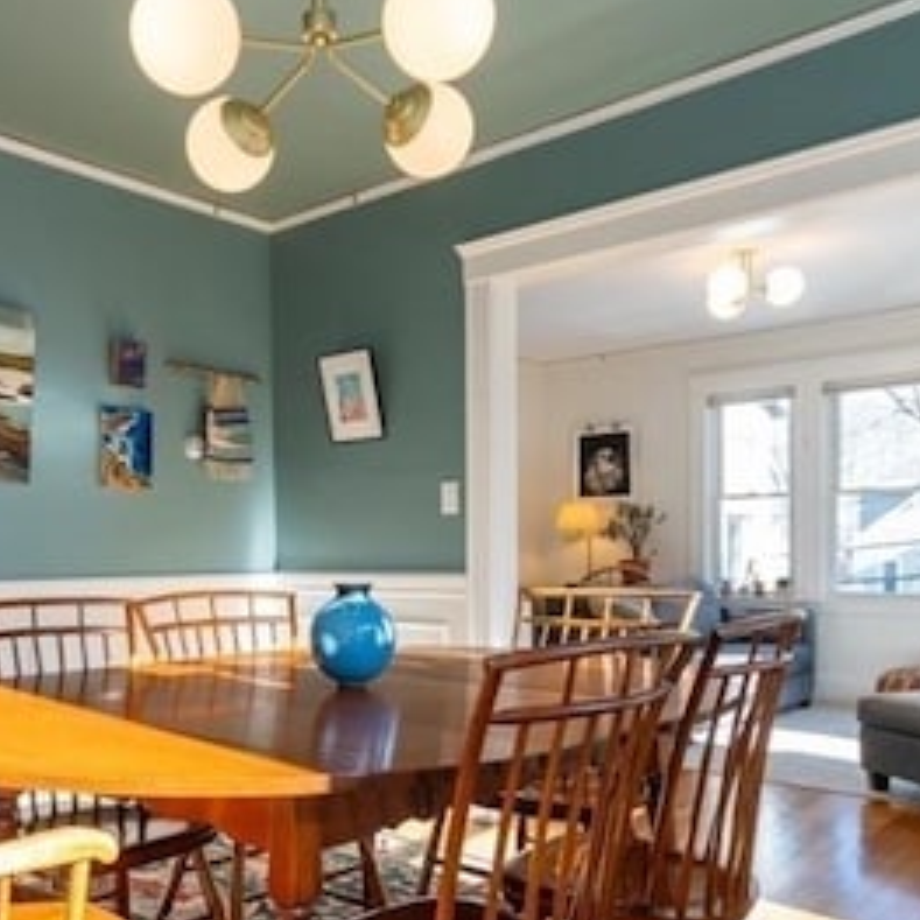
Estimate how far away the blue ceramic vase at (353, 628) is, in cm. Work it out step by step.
Opposite edges: (353, 583), (353, 686)
Physical size ≈ 20.2 cm
Size in pixels = 686 - 583 = 103 px
Focal length ≈ 990 px
Depth = focal length * physical size / size in pixels = 990 * 20.2 / 103 = 194.2 cm
